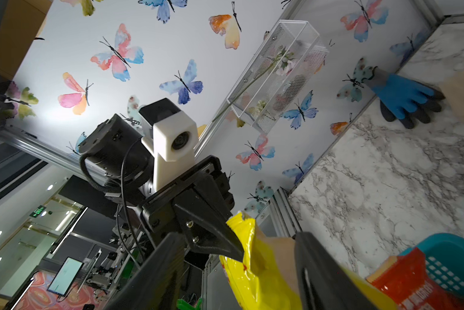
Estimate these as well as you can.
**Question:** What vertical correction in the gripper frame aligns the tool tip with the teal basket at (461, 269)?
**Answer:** down 0.22m

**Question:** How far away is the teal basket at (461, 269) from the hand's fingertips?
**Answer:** 0.43m

